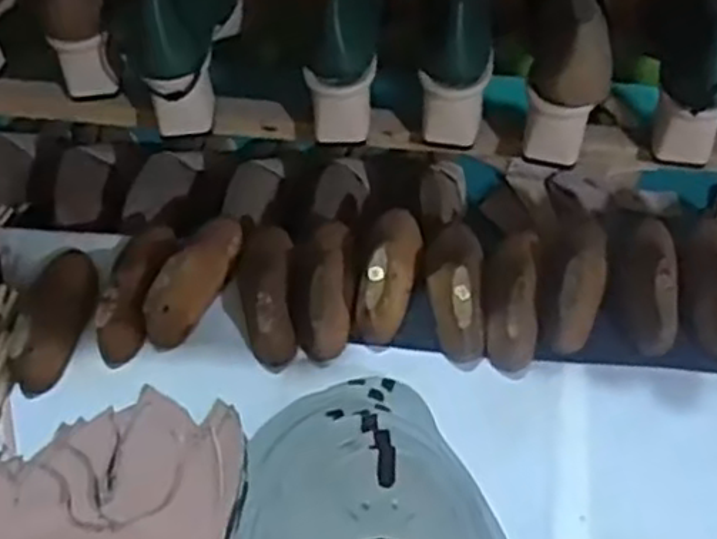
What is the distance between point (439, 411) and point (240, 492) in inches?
6.68

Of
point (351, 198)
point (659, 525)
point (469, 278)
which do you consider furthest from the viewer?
point (351, 198)

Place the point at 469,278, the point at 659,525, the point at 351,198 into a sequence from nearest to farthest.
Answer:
the point at 659,525 → the point at 469,278 → the point at 351,198

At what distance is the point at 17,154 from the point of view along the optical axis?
1.02 m

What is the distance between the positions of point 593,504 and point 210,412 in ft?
1.02

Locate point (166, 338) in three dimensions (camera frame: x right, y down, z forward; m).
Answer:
(-0.165, 0.059, 0.768)

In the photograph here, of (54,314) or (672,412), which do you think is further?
(54,314)

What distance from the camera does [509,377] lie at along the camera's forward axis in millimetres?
738

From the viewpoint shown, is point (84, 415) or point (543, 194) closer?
point (84, 415)

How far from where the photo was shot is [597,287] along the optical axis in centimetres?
74.8

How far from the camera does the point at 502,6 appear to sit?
0.75 meters

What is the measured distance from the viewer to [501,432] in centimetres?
69.8

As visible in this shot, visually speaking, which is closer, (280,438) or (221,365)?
(280,438)

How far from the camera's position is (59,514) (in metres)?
0.66

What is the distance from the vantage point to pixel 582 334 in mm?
729

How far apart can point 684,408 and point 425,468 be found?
22.7 cm

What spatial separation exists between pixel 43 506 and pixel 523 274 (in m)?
0.41

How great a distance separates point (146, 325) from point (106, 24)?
0.26 metres

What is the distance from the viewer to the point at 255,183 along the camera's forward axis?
0.94 m

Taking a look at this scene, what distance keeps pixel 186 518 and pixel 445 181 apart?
445mm

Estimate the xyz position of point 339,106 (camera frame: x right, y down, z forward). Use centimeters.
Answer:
(-1.5, -13.1, 71.6)

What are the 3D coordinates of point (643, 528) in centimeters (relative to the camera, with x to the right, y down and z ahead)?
(21.3, 19.3, 66.1)

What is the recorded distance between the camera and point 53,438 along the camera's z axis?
0.73 metres
